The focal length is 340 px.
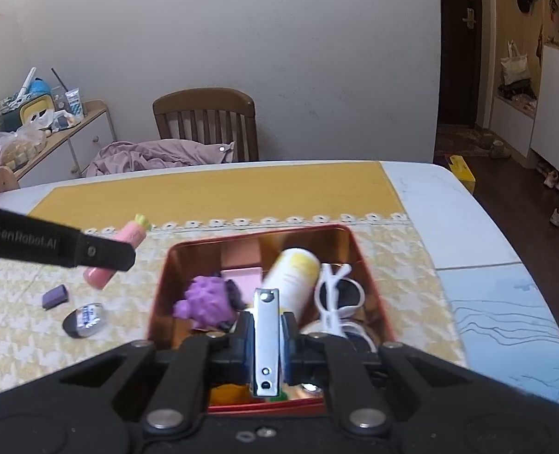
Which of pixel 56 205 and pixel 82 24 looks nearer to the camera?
pixel 56 205

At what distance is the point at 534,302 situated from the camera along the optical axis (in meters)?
0.302

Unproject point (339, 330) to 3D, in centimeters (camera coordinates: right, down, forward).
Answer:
(4.5, 7.5, 24.2)

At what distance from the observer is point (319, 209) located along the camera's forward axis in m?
0.473

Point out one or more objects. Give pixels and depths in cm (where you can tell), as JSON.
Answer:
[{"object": "silver nail clipper", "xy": [266, 340], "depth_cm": 10.7}, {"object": "white-and-yellow bottle", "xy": [291, 275], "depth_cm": 30.0}, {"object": "pink block", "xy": [241, 278]}, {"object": "purple spiky toy", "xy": [206, 303], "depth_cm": 28.3}, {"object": "wooden chair", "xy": [206, 123], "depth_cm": 119.4}, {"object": "small purple block", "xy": [56, 296], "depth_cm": 35.0}]

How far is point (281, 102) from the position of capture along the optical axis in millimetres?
1198

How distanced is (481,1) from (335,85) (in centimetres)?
221.4

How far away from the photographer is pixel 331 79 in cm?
114.3

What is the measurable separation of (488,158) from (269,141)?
186.8 cm

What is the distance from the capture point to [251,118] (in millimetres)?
1018

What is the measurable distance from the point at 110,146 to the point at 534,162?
269.0 cm

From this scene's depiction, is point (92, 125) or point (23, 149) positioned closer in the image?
point (23, 149)

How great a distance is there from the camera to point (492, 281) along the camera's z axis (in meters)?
0.337

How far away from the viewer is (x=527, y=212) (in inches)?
64.76

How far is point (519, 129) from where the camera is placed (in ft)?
6.928

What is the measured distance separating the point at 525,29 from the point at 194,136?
276.4 centimetres

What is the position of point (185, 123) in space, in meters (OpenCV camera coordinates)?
(-0.356, -0.398, 1.241)

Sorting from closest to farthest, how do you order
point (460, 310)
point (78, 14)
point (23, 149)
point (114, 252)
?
point (114, 252) < point (460, 310) < point (23, 149) < point (78, 14)
